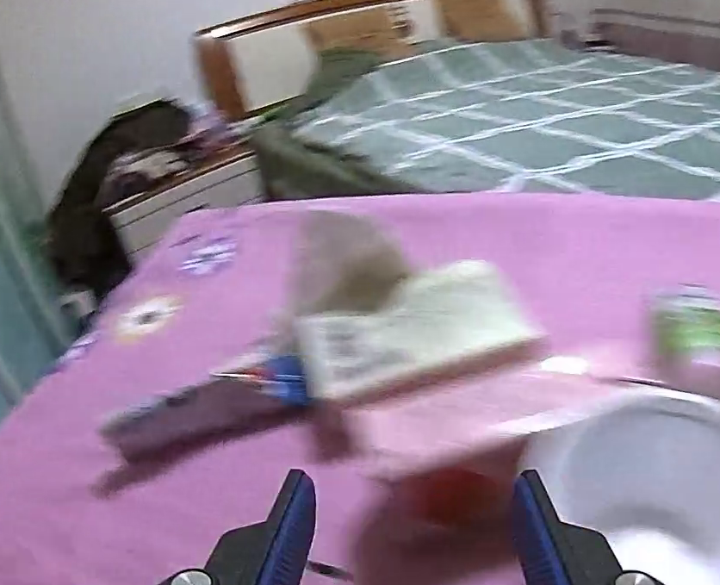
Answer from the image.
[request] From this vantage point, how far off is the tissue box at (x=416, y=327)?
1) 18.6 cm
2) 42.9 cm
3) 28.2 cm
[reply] 3
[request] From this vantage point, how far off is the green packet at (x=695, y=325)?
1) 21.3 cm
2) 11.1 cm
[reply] 1
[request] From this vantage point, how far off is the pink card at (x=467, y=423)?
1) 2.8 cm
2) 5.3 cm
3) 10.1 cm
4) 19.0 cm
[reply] 4
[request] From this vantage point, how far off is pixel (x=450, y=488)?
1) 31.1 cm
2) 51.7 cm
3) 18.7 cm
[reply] 3
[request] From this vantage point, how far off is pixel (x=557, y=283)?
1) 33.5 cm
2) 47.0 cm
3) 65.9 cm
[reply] 1
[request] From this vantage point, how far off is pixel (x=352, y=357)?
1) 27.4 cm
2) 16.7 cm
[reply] 1
